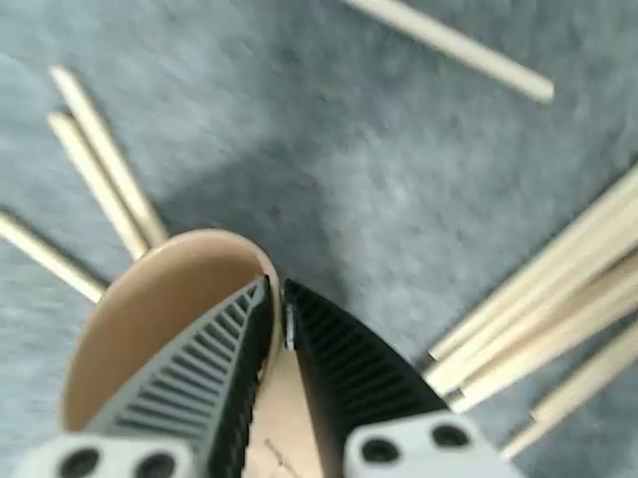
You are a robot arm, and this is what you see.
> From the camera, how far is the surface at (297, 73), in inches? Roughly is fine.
6 in
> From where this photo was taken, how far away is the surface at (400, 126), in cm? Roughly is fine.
15 cm
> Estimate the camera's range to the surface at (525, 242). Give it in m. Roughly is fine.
0.18 m
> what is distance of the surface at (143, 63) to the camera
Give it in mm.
156 mm
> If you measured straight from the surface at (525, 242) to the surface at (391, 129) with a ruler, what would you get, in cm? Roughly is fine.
7 cm
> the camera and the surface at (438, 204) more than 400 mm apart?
no
